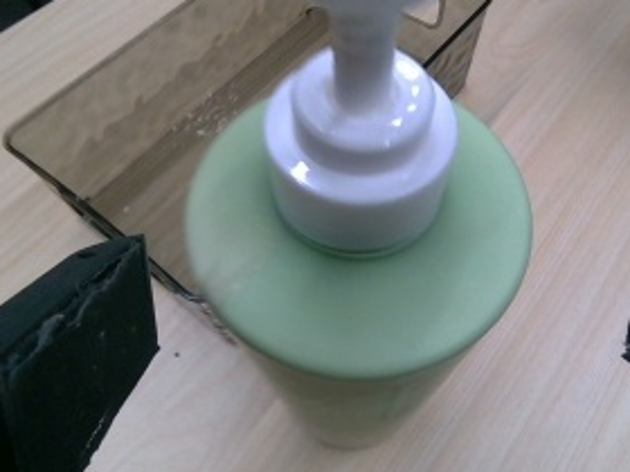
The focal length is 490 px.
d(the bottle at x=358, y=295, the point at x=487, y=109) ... 30 cm
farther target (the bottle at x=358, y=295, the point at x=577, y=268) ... the point at x=577, y=268
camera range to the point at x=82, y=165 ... 32 cm
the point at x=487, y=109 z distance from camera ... 35 cm
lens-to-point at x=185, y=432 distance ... 26 cm
